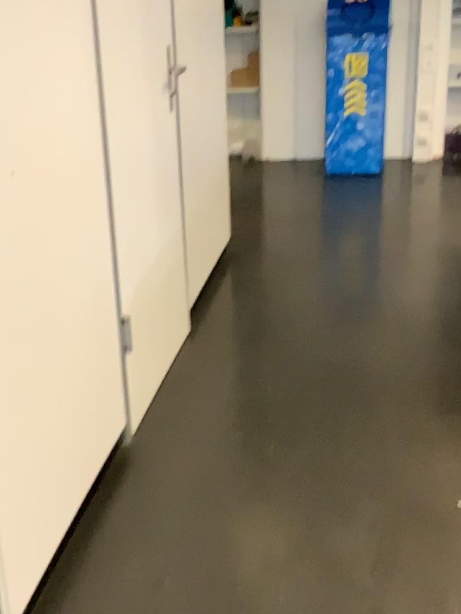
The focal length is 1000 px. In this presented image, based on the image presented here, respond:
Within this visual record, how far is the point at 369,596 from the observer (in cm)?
241

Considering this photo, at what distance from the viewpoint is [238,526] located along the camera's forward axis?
8.92 feet

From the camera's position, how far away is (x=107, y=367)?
9.92 feet

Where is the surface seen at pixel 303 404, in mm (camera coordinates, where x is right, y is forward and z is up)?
(249, 3410, -334)

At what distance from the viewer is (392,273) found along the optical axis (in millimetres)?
4673

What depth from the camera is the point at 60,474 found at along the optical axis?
2.60 m

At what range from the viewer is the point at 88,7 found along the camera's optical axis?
2.76m

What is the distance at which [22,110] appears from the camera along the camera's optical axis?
2256mm

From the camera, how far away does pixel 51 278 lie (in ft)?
8.10

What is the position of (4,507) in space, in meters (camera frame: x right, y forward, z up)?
(-0.49, 2.13, -0.44)

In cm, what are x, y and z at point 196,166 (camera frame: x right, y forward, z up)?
(-14, 421, 58)

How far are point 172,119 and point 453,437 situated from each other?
5.25 ft

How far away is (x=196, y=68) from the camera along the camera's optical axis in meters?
4.16

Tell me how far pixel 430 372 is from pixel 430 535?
3.48 ft
